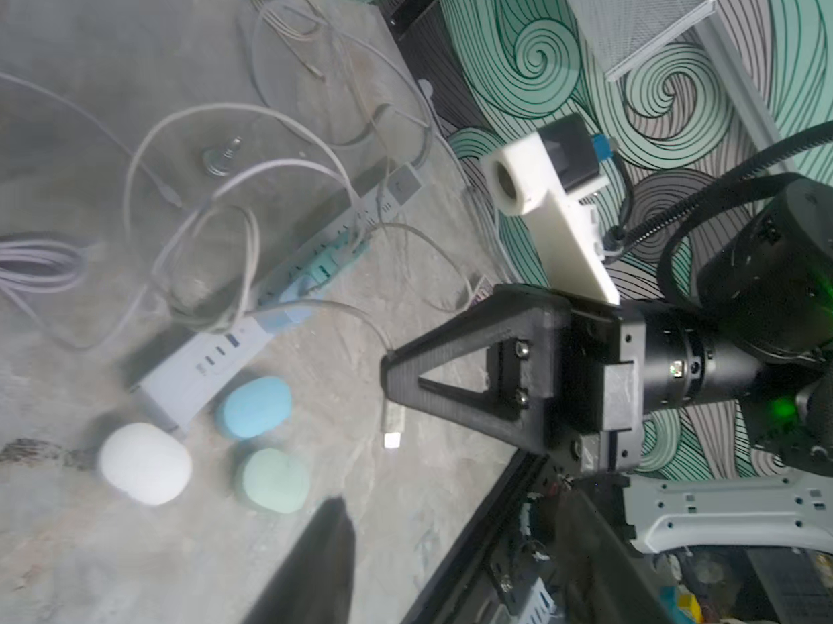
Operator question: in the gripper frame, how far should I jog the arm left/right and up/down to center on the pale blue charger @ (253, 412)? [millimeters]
left: 164 mm and down: 189 mm
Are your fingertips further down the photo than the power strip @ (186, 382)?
yes
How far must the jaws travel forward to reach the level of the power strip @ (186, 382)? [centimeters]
20.1 cm
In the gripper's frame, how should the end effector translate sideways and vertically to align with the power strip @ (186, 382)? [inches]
left: 7.9 in and down: 5.7 in
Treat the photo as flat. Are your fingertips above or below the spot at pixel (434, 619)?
above
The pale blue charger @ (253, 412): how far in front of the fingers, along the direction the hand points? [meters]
0.216 m
